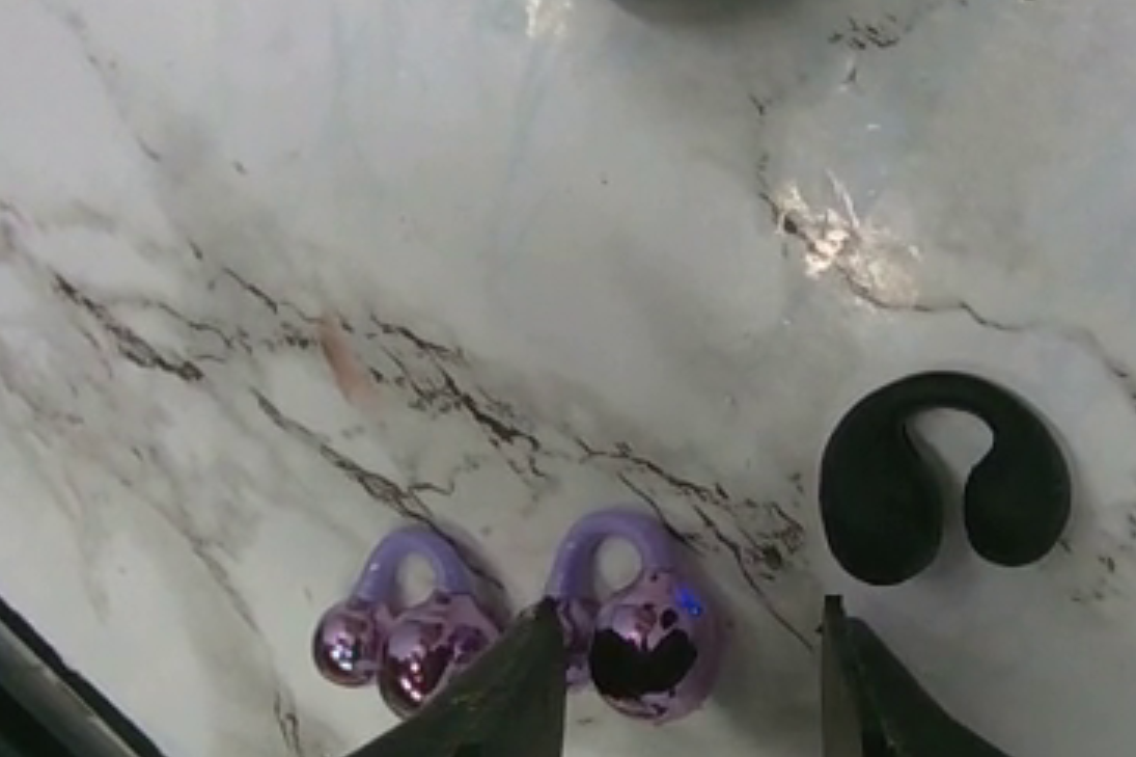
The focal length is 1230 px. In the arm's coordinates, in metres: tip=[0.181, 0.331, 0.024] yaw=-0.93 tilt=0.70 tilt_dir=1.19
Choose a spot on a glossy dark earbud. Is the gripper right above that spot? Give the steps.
Glossy dark earbud: at (879, 496)
Where the gripper would land: (706, 637)
Offset right in the image ≈ 0.023 m
Offset up in the image ≈ 0.023 m
Image right, in the arm's axes = (cos(yaw), sin(yaw)) = (cos(-0.93), sin(-0.93)) = (0.598, -0.802)
Image up, in the arm's axes = (-sin(yaw), cos(yaw)) = (0.802, 0.598)
Move = offset right * image right + offset up * image up = 0.023 * (0.598, -0.802) + 0.023 * (0.802, 0.598) = (0.032, -0.005) m
Goal = tip + move = (0.181, 0.331) + (0.032, -0.005) = (0.213, 0.326) m
Length of the move = sqrt(0.032^2 + (-0.005)^2) = 0.032 m
Lined up (within 0.02 m)? 0.032 >= 0.02, so no
